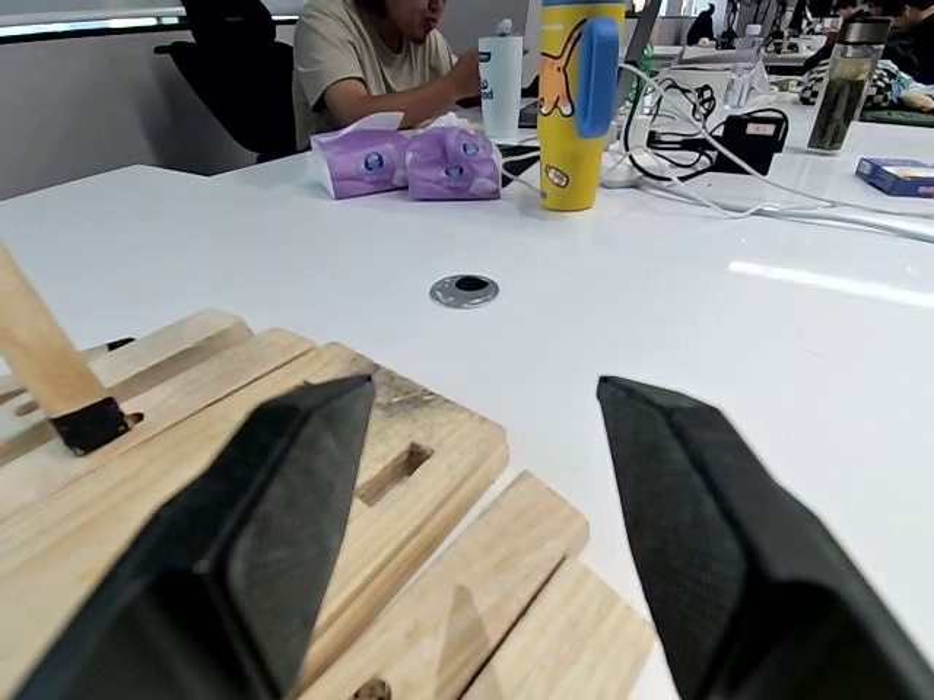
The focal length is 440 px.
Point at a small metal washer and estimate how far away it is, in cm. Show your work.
Pixel: (458, 290)
Endpoints: (429, 291), (498, 291)
Size in pixels = 498 - 429 = 69 px
Actual size ≈ 5.7 cm
Distance from the camera = focal length * actual size / size in pixels = 440 * 5.7 / 69 = 36.3 cm
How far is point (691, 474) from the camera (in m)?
0.064
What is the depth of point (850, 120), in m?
0.669
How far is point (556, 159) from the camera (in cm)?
50.6
